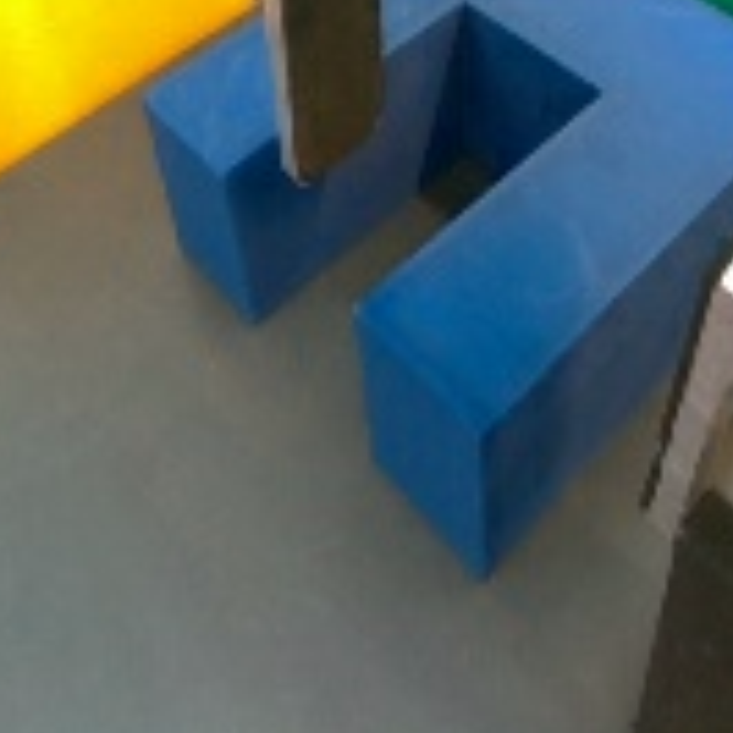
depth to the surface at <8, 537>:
16.7 cm
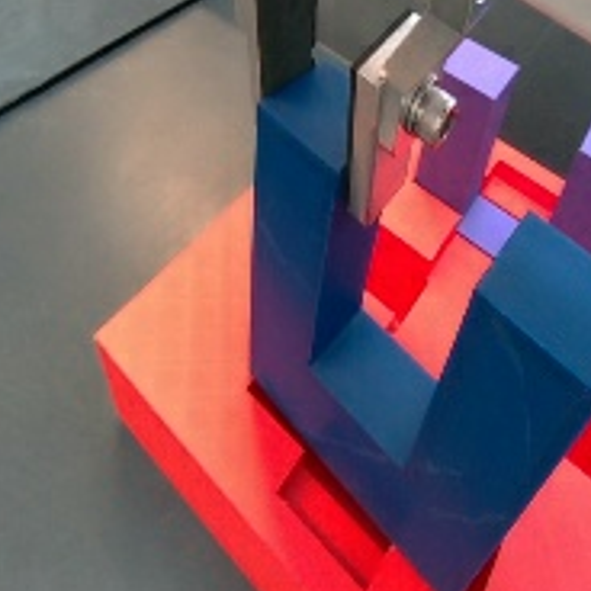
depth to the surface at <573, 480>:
20.0 cm
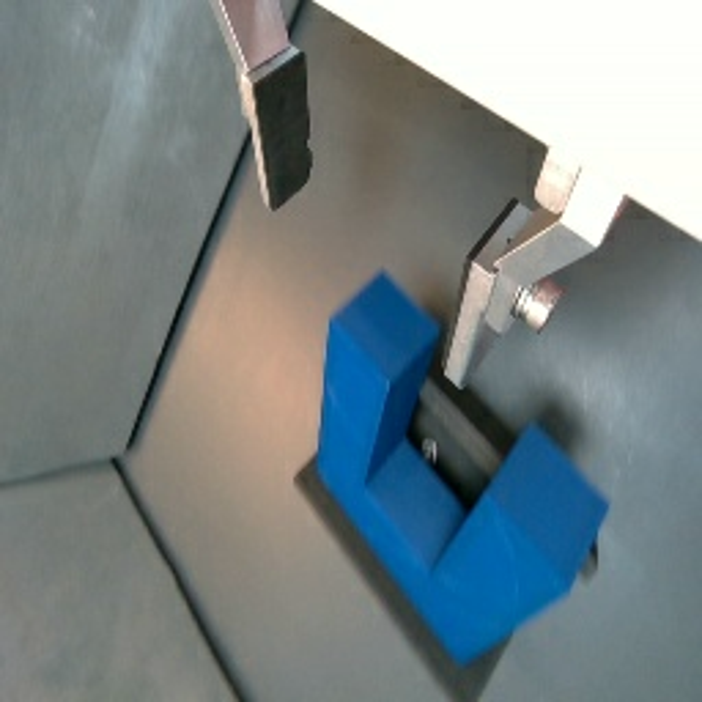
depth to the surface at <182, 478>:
33.2 cm
